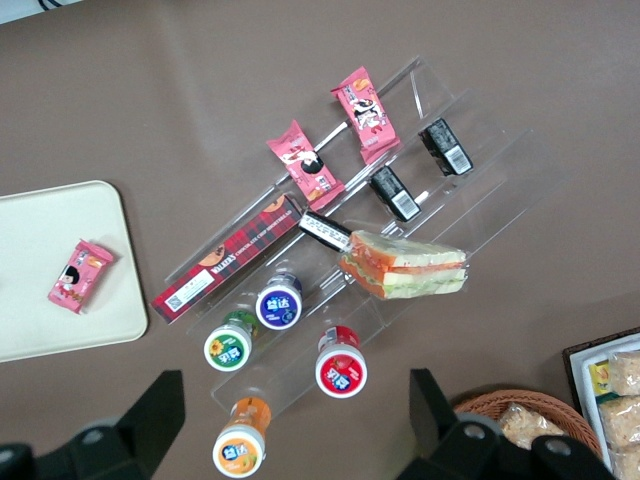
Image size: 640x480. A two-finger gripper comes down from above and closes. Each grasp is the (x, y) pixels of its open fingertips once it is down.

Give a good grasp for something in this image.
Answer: [[365, 197], [413, 187]]

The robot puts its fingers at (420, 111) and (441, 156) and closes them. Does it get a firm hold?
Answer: No

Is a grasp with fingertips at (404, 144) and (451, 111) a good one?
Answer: Yes

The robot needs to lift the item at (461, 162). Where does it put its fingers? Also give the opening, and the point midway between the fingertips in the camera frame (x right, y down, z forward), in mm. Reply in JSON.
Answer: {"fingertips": [[422, 165], [465, 140]], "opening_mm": 62, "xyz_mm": [154, -113, 495]}

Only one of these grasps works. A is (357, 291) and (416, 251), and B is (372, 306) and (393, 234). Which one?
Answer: B

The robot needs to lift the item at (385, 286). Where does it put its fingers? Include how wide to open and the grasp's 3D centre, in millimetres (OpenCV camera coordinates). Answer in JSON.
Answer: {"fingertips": [[379, 305], [397, 238]], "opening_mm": 72, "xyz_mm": [66, 33, 399]}

